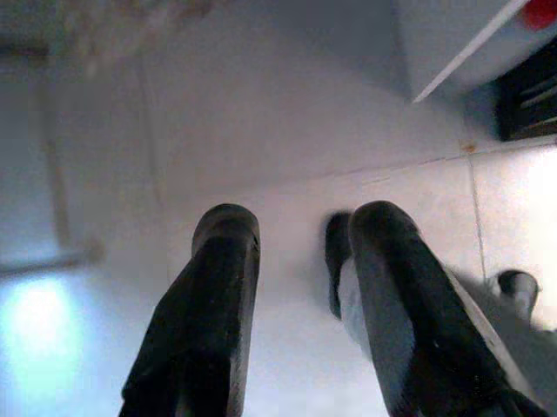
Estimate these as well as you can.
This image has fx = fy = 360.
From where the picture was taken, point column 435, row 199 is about 614mm away.
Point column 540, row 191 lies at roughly 594mm from the camera.
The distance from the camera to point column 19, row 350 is 726mm.
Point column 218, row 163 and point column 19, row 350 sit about 575mm from each other.
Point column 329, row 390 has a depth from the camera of 639mm.
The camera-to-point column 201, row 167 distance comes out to 664mm.
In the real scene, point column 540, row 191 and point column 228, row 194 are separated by 540mm, point to point.
